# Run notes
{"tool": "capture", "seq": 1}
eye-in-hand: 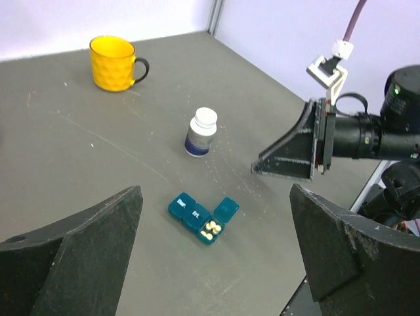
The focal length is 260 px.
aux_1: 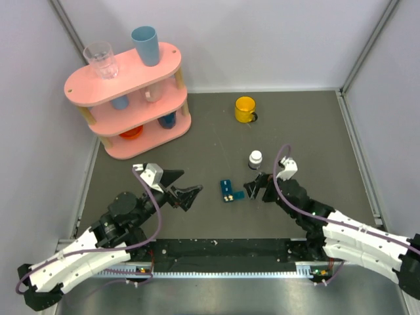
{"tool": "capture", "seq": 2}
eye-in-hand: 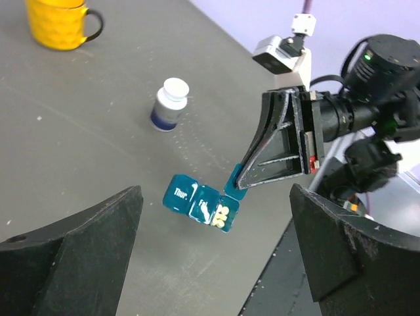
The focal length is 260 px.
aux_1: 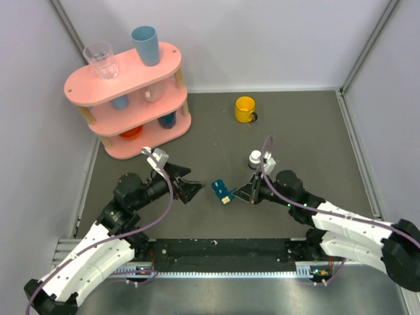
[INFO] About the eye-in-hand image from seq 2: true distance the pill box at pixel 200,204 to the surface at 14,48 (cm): 42.8
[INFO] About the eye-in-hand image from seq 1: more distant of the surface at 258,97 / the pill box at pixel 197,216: surface at 258,97
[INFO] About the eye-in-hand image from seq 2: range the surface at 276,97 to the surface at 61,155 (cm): 30.5
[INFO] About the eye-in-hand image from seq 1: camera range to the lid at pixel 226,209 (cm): 41.3
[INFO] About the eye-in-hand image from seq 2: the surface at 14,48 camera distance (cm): 43.1
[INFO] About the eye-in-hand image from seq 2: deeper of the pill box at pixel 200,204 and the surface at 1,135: surface at 1,135
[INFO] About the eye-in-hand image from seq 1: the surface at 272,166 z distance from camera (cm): 34.1
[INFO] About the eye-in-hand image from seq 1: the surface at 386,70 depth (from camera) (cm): 65.3
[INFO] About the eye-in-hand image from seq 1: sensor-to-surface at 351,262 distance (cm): 8.3
